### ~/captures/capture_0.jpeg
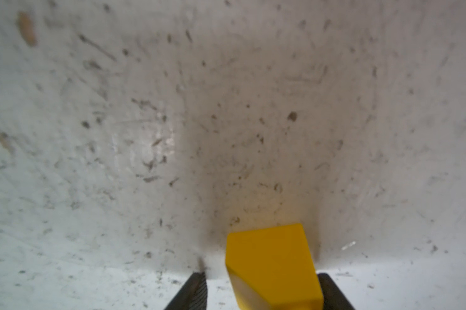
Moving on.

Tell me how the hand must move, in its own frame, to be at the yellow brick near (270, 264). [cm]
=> You'd move 0.3 cm to the right, 2.6 cm up and 1.1 cm back.
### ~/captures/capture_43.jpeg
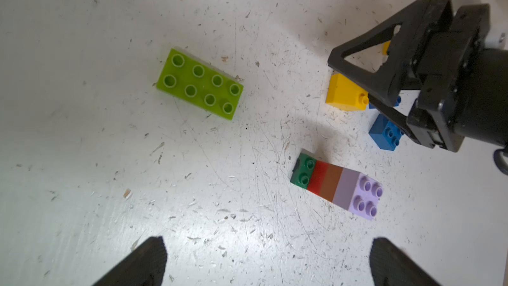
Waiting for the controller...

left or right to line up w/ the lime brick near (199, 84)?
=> Looks like left.
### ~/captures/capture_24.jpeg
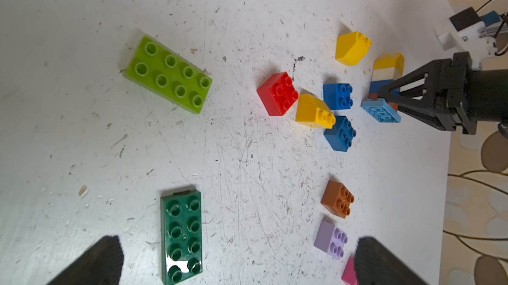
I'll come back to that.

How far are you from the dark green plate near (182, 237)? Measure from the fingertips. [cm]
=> roughly 11.5 cm
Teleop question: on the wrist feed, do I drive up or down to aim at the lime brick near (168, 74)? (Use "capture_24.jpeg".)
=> Nudge it up.
